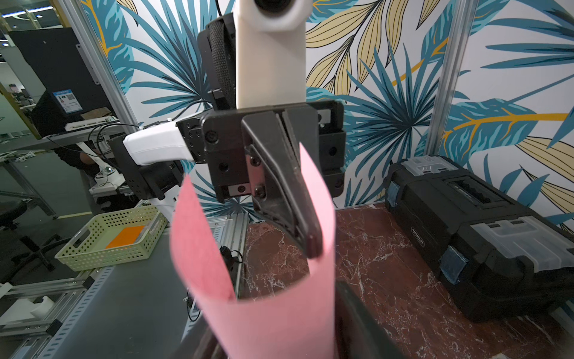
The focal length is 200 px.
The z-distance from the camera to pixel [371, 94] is 65 cm.
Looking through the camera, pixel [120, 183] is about 118 cm away.
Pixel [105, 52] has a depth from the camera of 56 cm.
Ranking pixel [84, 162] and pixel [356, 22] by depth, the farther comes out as pixel [84, 162].
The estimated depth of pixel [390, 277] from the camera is 56 cm.
